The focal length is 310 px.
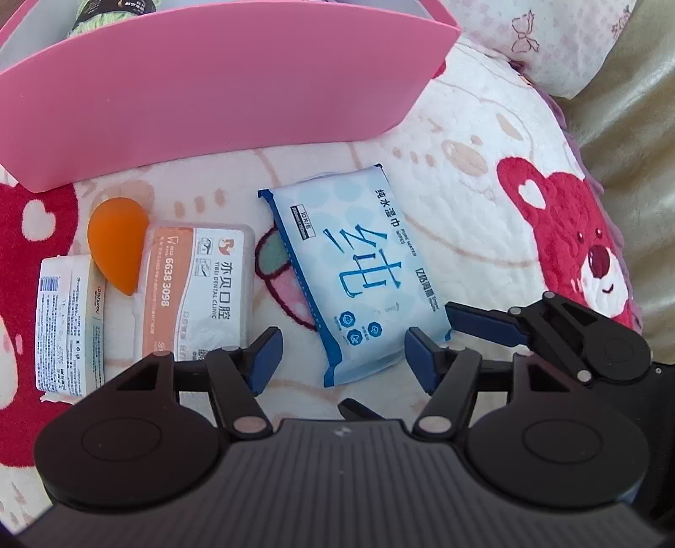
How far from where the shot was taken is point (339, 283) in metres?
0.161

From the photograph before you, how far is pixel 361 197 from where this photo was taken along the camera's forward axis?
0.617 ft

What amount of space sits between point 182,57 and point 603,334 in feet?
0.808

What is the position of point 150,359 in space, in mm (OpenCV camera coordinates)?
(-61, 32, 84)

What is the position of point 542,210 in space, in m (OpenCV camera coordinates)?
(0.190, -0.046, 0.249)

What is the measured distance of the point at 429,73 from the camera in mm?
157

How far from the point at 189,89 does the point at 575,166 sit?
1.331 feet

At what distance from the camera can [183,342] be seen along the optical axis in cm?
12.5

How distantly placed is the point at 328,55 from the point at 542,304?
0.594 feet

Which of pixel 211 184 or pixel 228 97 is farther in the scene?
pixel 211 184

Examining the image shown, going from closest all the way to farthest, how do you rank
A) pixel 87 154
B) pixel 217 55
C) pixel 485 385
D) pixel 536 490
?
1. pixel 536 490
2. pixel 485 385
3. pixel 217 55
4. pixel 87 154

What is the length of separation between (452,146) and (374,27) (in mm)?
150

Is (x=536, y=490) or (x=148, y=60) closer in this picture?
(x=536, y=490)

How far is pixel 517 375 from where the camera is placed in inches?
2.97

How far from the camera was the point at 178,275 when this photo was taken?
135 mm

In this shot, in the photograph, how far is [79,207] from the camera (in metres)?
0.153

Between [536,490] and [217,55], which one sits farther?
[217,55]

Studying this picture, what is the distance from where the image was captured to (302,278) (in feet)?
0.542

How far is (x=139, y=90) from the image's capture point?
0.373ft

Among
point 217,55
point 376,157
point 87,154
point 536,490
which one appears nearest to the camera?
point 536,490

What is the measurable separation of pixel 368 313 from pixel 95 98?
0.589 ft

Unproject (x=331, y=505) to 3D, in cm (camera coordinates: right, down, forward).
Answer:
(-0.1, 4.0, 4.0)

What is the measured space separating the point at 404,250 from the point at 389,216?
2.3 centimetres
